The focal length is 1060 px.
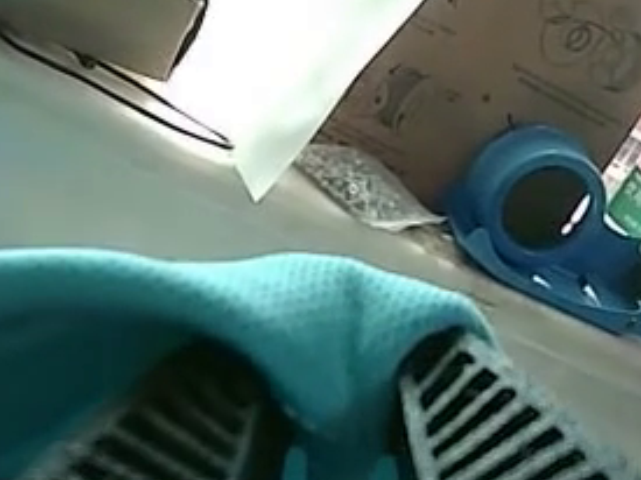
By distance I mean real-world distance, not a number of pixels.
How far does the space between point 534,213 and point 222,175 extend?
19.5 cm

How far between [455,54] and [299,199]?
13.5 centimetres

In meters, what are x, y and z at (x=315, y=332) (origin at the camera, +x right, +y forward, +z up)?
(0.000, 0.121, -0.010)

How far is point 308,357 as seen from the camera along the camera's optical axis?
119 mm

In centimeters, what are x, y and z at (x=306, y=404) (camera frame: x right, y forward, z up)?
(-0.1, 11.9, -1.8)

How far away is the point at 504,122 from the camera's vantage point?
644 millimetres

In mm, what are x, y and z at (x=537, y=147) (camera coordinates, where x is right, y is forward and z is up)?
(126, 606, 53)

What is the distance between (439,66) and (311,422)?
525 millimetres

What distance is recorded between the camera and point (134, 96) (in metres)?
0.578

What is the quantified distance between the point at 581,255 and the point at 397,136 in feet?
0.431

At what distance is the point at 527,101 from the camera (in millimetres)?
639

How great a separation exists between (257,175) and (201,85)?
0.106 metres

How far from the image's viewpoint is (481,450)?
10.3cm

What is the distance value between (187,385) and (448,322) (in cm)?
3.1

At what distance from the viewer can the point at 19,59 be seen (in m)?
0.553

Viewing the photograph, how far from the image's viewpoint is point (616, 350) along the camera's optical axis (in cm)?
61.3

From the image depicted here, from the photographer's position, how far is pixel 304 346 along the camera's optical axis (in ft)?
0.391

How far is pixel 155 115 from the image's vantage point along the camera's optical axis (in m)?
0.573
